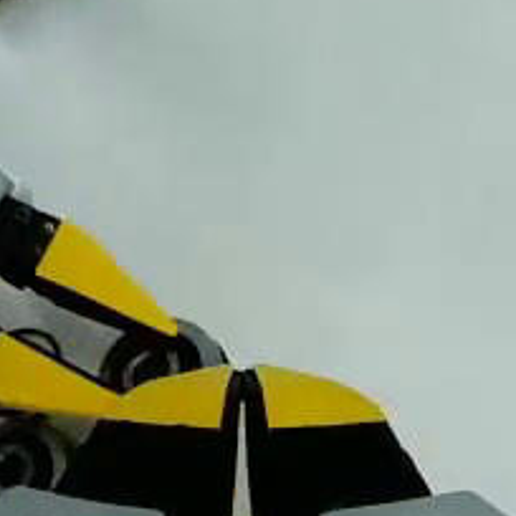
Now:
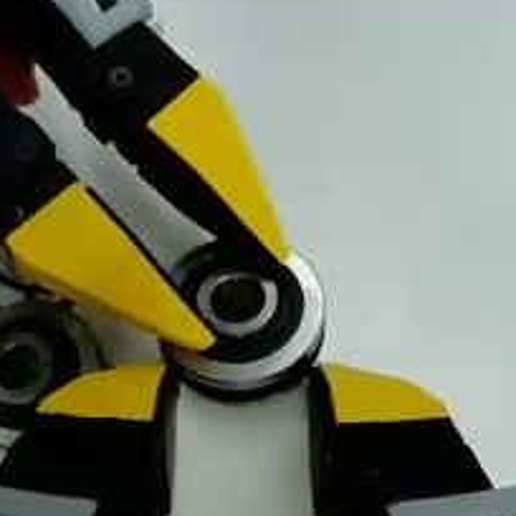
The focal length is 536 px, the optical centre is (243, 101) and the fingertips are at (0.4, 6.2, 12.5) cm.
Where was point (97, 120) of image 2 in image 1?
[10, 274]
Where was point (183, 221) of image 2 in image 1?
[100, 327]
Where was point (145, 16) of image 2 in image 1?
[9, 189]
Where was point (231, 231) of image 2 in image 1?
[130, 326]
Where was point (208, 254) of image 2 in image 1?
[125, 344]
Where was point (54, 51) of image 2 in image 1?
out of view
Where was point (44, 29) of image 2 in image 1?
out of view
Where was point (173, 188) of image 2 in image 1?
[79, 308]
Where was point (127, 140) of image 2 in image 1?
[34, 284]
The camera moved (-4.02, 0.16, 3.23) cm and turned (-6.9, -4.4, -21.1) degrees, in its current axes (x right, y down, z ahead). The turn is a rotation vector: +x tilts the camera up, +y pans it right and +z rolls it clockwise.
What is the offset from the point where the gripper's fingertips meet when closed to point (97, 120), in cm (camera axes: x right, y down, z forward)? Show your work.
Match in image 1: (10, 274)
Lens distortion: too large to triangulate
Depth ≈ 13.4 cm
Right of the camera ≈ -3.8 cm
Down from the camera ≈ 0.5 cm
From the fingertips = (right, down, depth) - fingertips = (-3.8, 0.5, 13.4) - (0.4, 6.2, 12.5) = (-4.2, -5.7, 0.9) cm
Between the fingers? no
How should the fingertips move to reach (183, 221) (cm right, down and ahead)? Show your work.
Match in image 1: (100, 327)
Lens distortion: too large to triangulate
Depth ≈ 16.6 cm
Right of the camera = (x - centre x) × depth / focal length = (183 - 243) × 16.6 / 536 = -1.9 cm
Down from the camera = (y - centre y) × depth / focal length = (221 - 101) × 16.6 / 536 = 3.7 cm
From the fingertips = (right, down, depth) - fingertips = (-1.9, 3.7, 16.6) - (0.4, 6.2, 12.5) = (-2.3, -2.5, 4.1) cm
Between the fingers? no
